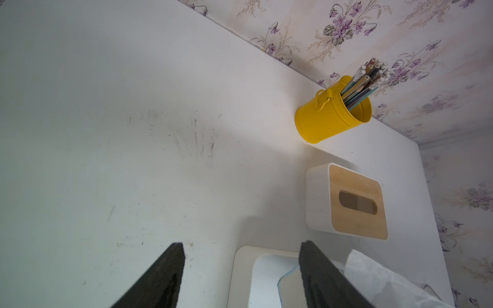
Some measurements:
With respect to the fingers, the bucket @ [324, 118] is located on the right.
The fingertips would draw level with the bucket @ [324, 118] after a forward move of 10.5 inches.
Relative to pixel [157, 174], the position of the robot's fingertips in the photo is lower.
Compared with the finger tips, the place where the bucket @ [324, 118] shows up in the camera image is higher.
